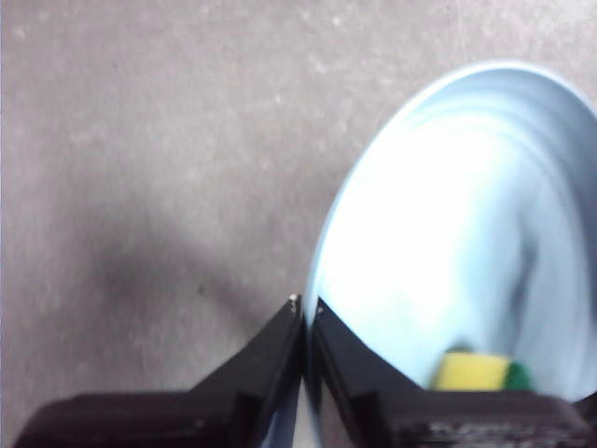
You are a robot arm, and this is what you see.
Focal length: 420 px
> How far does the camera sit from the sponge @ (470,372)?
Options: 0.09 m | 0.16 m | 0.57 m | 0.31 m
0.16 m
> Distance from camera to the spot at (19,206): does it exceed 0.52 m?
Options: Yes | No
No
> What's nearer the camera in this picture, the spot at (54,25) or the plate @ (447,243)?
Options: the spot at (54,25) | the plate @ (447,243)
the plate @ (447,243)
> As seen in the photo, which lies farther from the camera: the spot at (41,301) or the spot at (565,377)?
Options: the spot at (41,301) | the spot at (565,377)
the spot at (41,301)
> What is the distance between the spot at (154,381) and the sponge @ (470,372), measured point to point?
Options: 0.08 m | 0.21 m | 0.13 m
0.21 m
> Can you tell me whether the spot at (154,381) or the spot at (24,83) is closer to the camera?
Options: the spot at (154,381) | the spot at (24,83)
the spot at (154,381)
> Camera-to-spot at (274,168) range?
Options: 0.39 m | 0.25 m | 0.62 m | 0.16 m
0.39 m
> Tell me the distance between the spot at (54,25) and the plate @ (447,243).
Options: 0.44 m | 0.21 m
0.44 m
